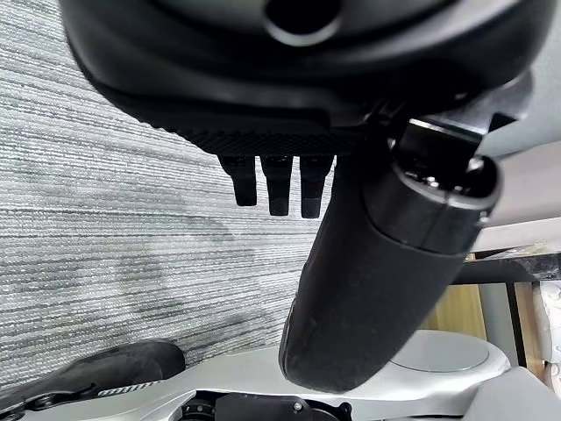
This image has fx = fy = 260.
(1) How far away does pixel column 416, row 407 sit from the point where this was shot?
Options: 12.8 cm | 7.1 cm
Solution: 12.8 cm
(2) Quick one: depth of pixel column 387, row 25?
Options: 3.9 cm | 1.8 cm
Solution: 3.9 cm
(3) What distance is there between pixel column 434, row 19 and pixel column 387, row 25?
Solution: 0.7 cm
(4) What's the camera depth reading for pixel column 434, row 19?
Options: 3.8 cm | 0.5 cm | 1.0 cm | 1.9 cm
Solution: 3.8 cm
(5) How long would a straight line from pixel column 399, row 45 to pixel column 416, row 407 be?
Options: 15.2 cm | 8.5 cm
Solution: 15.2 cm
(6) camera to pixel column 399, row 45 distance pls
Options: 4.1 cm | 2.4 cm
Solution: 4.1 cm
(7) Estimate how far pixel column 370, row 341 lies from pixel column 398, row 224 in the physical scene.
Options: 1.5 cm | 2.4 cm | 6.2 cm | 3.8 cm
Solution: 3.8 cm
